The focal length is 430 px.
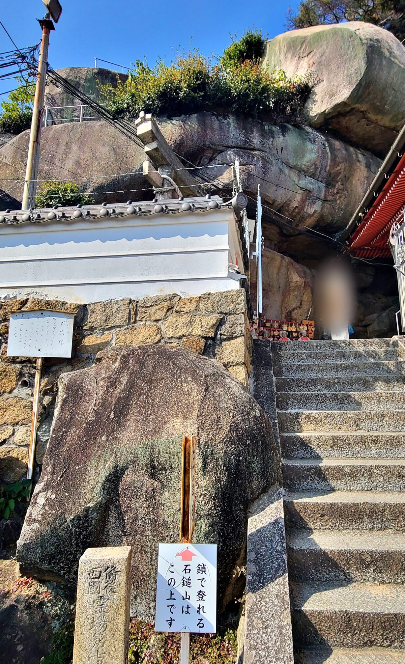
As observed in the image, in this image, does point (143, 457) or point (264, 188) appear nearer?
point (143, 457)

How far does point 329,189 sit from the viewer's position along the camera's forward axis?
12.8m

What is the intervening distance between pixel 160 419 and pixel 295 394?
2.22m

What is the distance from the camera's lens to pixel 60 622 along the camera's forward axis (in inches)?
125

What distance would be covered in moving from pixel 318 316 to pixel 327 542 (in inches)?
446

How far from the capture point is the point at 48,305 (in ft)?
17.4

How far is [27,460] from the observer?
4.97 m

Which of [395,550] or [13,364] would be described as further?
[13,364]

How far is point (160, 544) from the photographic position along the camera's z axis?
2.47 m

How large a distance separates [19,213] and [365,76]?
1108 cm

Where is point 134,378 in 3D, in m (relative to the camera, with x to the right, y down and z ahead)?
(-0.57, 0.39, 3.64)

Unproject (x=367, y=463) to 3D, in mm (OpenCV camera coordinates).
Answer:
(1449, 1153, 3730)

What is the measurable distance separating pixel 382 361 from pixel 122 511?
3.93 m

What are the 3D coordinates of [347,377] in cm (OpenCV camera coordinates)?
(177, 56, 523)

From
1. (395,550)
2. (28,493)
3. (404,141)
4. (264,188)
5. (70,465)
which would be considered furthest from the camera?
(264,188)

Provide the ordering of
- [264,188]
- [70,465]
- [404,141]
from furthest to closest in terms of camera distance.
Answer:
[264,188]
[404,141]
[70,465]

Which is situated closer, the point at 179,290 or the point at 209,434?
the point at 209,434

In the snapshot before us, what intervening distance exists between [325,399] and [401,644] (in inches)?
106

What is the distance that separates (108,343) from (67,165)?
32.0 ft

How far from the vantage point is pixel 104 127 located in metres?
13.3

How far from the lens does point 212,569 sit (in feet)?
7.90

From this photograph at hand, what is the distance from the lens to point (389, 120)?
1267 centimetres

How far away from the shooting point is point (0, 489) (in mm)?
4477
